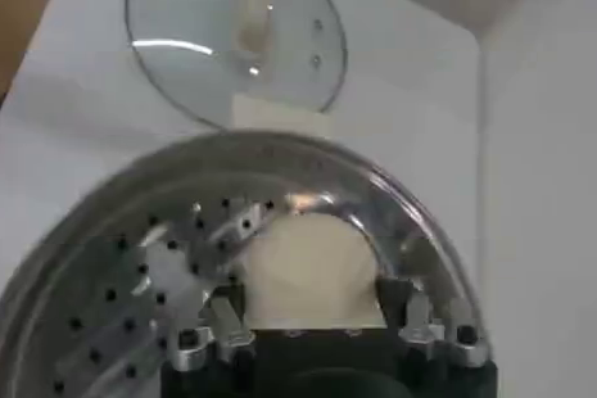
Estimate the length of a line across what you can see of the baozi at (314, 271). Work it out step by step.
True size ≈ 6.3 cm
Endpoints: (243, 273), (378, 270)
Size in pixels = √((378 - 243)² + (273 - 270)²) = 135 px
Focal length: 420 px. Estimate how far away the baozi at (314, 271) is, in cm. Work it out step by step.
Distance = focal length · true size / size in pixels = 420 · 6.3 / 135 = 19.6 cm
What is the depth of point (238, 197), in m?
0.315
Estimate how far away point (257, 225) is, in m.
0.314
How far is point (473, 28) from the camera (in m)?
0.739
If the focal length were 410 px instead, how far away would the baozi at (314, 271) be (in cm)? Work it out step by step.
Distance = focal length · true size / size in pixels = 410 · 6.3 / 135 = 19.1 cm
